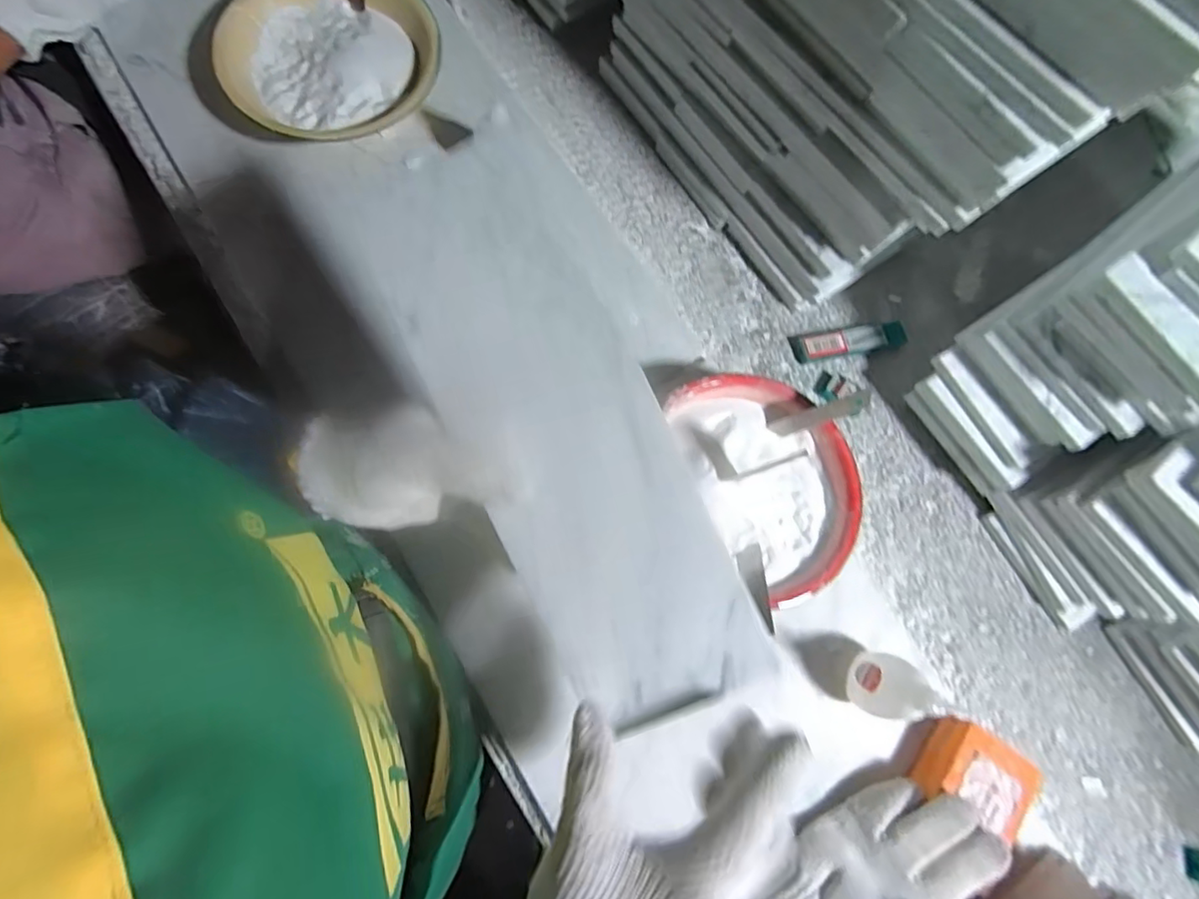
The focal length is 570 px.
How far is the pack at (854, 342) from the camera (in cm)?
51.0
